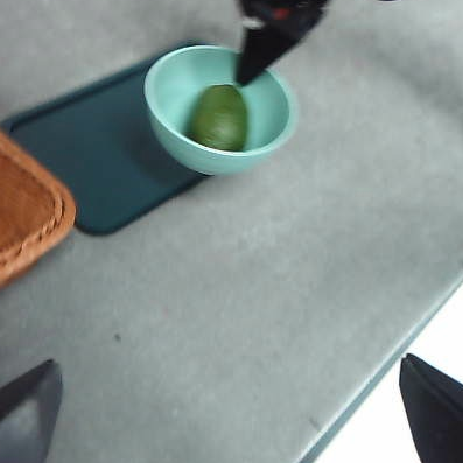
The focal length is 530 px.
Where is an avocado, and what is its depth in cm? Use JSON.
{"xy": [219, 112], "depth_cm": 49.6}
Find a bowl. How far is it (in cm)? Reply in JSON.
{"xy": [186, 71], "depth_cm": 51.4}
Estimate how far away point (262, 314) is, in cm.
43.5
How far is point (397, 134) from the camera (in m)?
0.591
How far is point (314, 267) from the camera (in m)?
0.470
